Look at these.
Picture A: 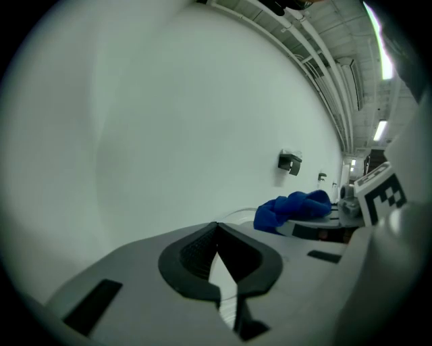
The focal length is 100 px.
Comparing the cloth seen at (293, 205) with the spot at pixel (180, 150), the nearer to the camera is the cloth seen at (293, 205).
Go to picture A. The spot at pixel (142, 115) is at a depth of 349 millimeters.
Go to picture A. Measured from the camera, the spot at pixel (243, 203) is 581 millimeters away.
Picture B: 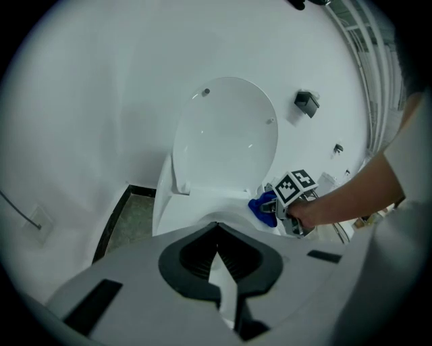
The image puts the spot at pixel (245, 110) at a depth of 297 millimeters.
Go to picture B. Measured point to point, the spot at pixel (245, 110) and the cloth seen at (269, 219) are 373 millimeters apart.
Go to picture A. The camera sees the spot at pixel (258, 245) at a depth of 61 millimeters.
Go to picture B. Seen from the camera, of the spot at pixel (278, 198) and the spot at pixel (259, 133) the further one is the spot at pixel (259, 133).
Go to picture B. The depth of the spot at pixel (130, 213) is 549 millimeters.
